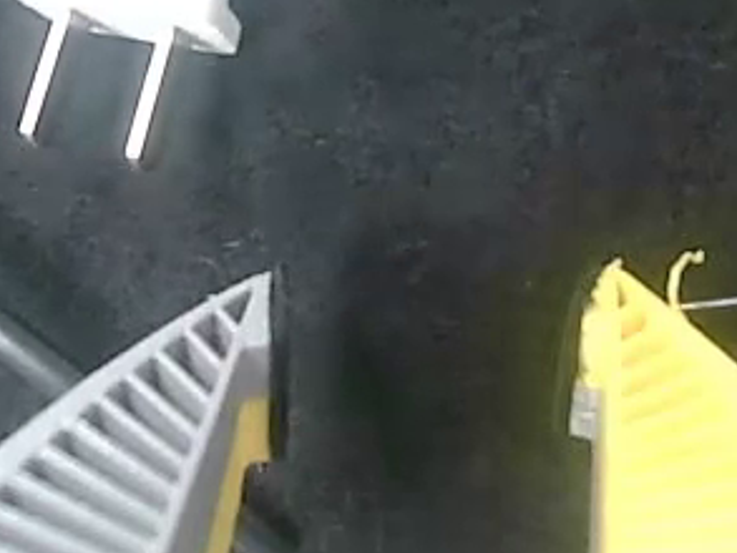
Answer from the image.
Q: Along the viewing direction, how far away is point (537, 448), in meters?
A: 0.131 meters
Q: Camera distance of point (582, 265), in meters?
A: 0.128 meters
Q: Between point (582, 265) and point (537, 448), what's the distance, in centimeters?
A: 2.1 centimeters
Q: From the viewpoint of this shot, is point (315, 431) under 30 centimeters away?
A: Yes
